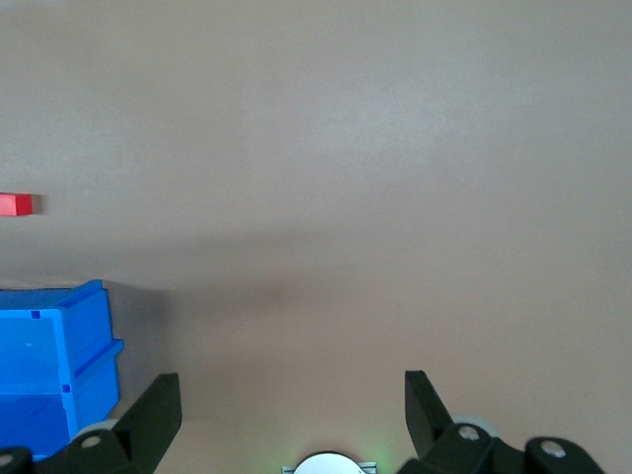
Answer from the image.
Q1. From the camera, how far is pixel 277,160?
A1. 643 millimeters.

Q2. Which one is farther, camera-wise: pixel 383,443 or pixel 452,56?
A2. Pixel 383,443.

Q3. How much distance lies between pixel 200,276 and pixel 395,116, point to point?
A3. 435 millimeters.

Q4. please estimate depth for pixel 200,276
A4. 685 millimeters.

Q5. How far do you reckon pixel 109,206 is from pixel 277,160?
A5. 311 millimeters.

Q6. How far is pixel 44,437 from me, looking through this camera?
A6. 613 millimeters.

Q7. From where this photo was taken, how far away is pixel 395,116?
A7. 623 millimeters.

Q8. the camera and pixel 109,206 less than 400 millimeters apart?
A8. No.

